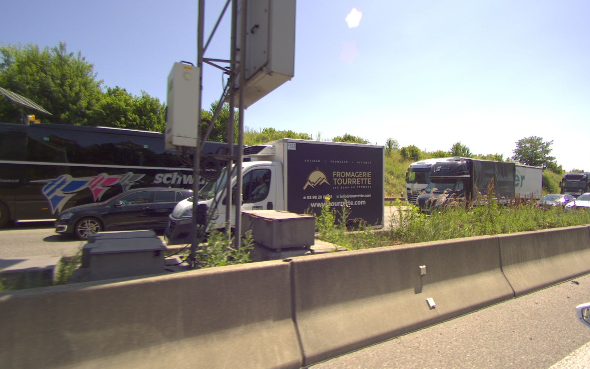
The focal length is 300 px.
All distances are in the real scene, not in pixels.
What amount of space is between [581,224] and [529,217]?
133 centimetres

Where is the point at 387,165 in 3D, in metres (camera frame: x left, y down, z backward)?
(-2.54, -0.58, -8.46)

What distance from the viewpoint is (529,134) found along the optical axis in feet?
227

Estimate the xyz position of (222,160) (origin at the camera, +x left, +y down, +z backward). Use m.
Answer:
(0.85, -0.29, -3.45)

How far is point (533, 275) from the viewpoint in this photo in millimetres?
4754

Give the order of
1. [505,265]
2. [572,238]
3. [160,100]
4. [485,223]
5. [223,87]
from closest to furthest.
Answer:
1. [160,100]
2. [223,87]
3. [505,265]
4. [485,223]
5. [572,238]

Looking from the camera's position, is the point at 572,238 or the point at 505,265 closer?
the point at 505,265

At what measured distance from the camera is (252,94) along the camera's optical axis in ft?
11.9

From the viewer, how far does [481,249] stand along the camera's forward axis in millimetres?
4272

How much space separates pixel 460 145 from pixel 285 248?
4923 centimetres

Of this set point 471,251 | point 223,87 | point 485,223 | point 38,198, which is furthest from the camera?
point 38,198

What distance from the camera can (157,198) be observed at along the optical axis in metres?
9.85

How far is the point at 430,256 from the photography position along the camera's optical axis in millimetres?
3699

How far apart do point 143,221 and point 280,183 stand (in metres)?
5.09

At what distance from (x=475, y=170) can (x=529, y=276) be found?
14.9 meters

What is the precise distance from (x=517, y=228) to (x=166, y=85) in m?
5.76

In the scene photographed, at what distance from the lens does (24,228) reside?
967 cm

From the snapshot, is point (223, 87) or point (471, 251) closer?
point (223, 87)

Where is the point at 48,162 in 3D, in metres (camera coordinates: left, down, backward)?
(8.77, -0.82, -10.67)

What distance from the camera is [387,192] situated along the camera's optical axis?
840cm

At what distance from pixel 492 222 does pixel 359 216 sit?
3335 mm

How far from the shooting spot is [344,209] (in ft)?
12.7

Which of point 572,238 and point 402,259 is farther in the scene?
point 572,238
